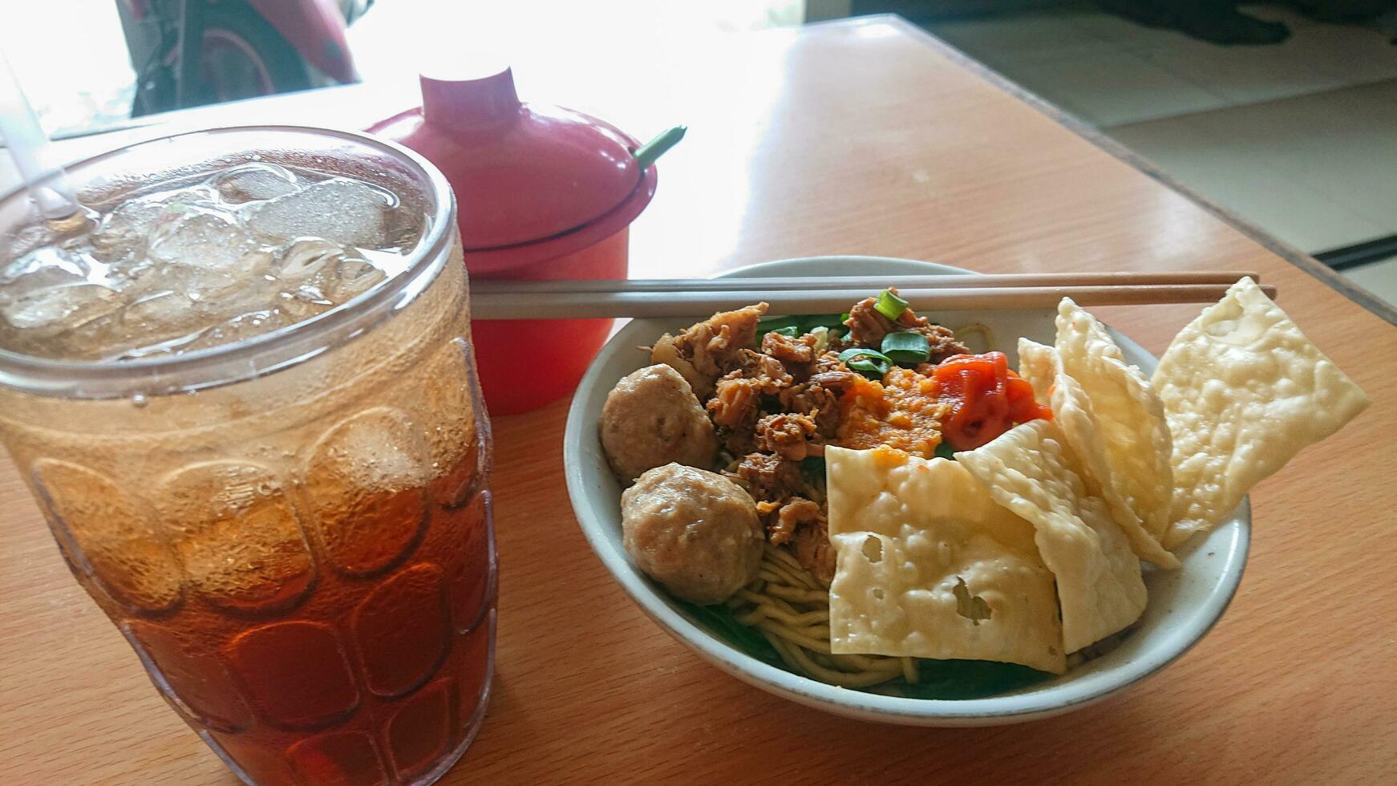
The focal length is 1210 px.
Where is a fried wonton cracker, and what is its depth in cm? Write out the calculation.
Location: (1244, 403)
Endpoints: (1174, 546), (1283, 312)
Size in pixels = √((1283 - 1174)² + (546 - 312)²) = 258 px
Actual size ≈ 6.3 cm
Depth = focal length × actual size / size in pixels = 1210 × 6.3 / 258 = 29.5 cm
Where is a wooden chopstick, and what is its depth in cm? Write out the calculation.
Location: (817, 299)
Endpoints: (471, 305), (1270, 293)
Size in pixels = √((1270 - 471)² + (305 - 293)²) = 799 px
Actual size ≈ 22.5 cm
Depth = focal length × actual size / size in pixels = 1210 × 22.5 / 799 = 34.1 cm
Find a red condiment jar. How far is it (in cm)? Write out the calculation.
Location: (528, 216)
Endpoints: (498, 74), (568, 393)
Size in pixels = √((568 - 498)² + (393 - 74)²) = 327 px
Actual size ≈ 8.8 cm
Depth = focal length × actual size / size in pixels = 1210 × 8.8 / 327 = 32.6 cm
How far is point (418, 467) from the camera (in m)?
0.228
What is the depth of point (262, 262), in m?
0.227
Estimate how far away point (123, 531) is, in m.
0.211
